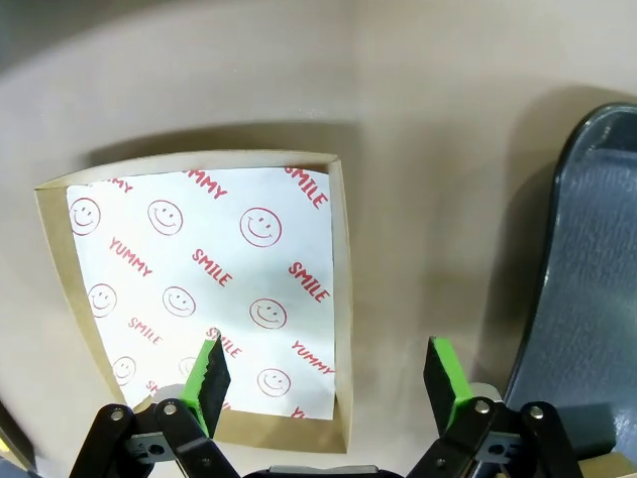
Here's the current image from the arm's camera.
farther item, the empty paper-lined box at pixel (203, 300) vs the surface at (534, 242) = empty paper-lined box at pixel (203, 300)
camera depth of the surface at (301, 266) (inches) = 5.6
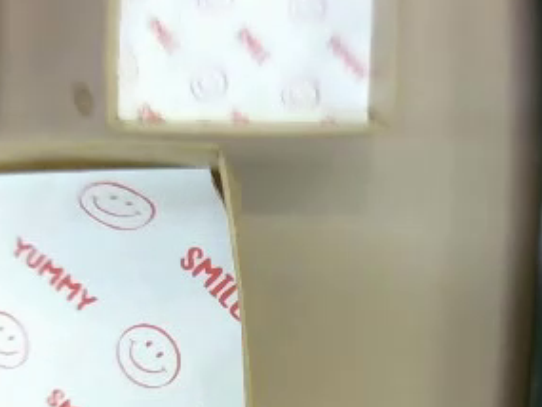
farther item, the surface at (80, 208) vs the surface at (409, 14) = surface at (409, 14)
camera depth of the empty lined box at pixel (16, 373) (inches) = 5.7
